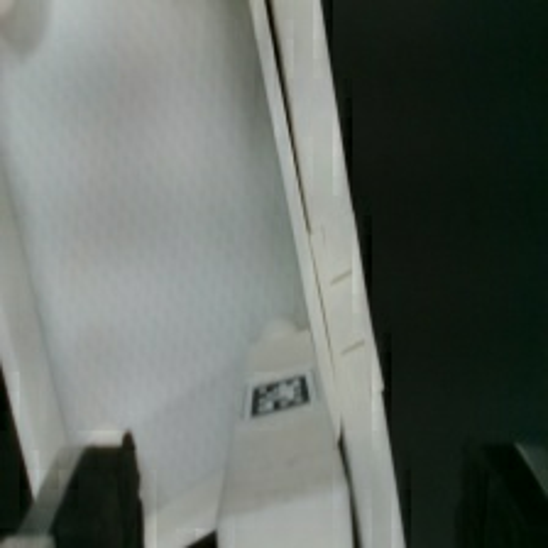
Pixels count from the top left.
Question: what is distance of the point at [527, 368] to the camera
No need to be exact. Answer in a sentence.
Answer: The estimated depth of the point at [527, 368] from the camera is 22 centimetres.

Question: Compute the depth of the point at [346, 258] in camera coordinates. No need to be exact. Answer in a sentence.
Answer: In camera coordinates, the point at [346, 258] has a depth of 18 centimetres.

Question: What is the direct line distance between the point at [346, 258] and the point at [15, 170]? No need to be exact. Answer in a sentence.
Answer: The segment joining the point at [346, 258] and the point at [15, 170] has a length of 18 centimetres.

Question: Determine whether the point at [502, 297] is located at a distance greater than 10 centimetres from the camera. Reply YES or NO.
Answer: YES

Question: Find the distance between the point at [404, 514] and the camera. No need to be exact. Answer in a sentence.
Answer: Measured from the camera, the point at [404, 514] is 22 centimetres away.

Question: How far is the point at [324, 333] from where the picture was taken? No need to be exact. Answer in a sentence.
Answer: Relative to the camera, the point at [324, 333] sits at a depth of 19 centimetres.

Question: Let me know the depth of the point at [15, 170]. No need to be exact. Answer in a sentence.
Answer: The point at [15, 170] lies at roughly 21 centimetres from the camera.

